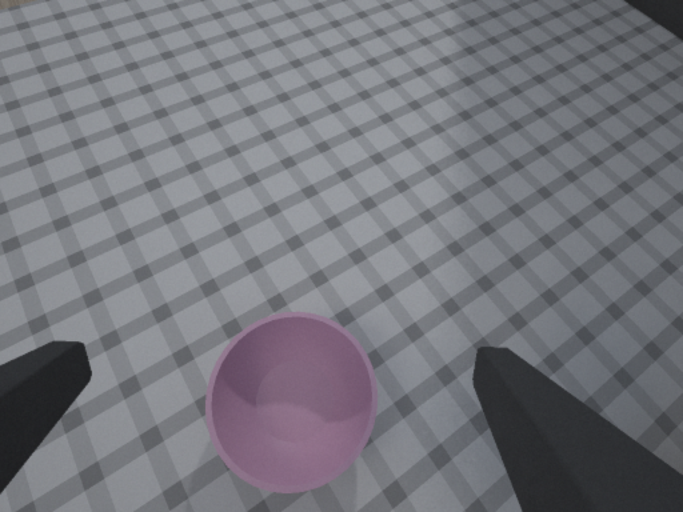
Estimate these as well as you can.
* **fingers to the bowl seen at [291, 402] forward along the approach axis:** 0.089 m
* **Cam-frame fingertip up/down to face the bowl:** down
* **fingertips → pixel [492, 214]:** 0.242 m
